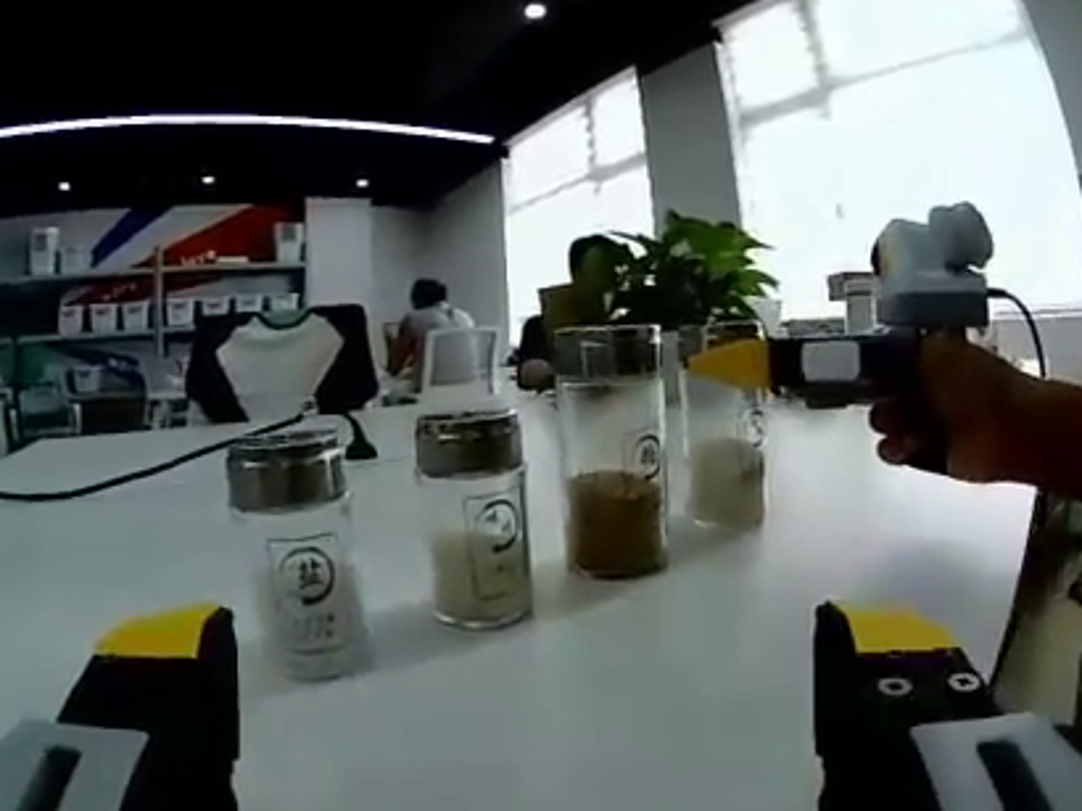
If the plant and the small bottle at pixel (x=468, y=450) exchange spots in this image, where does the small bottle at pixel (x=468, y=450) sit relative to the plant, right or left?
right

Sweeping the gripper from the image's right edge toward its left edge, which object does it meet first, the plant or the small bottle at pixel (x=468, y=450)?
the plant

If an ultrasonic sensor beside the lens pinged both, which echo would return first: the small bottle at pixel (x=468, y=450) or the plant?
the small bottle

